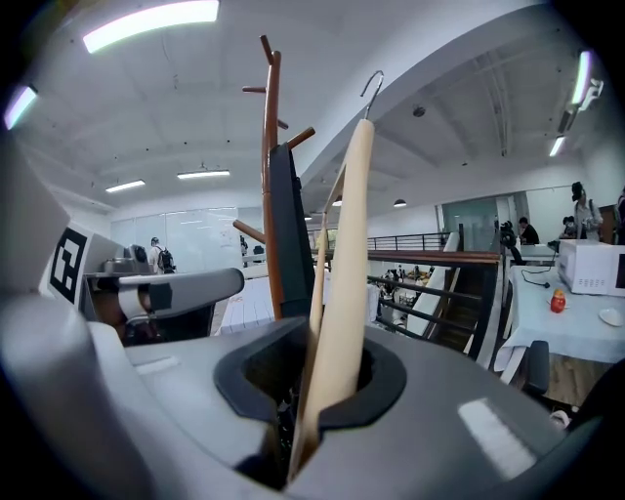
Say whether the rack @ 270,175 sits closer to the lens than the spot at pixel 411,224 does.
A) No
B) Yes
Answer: B) Yes
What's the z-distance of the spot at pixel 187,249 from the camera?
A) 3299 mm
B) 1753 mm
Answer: A) 3299 mm
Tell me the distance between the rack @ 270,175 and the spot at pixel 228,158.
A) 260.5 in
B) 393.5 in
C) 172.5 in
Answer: C) 172.5 in
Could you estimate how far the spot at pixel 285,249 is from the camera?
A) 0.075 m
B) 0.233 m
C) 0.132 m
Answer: B) 0.233 m
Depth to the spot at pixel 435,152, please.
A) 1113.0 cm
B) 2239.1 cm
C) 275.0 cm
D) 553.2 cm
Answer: C) 275.0 cm
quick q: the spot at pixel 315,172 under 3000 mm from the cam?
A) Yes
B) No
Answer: A) Yes
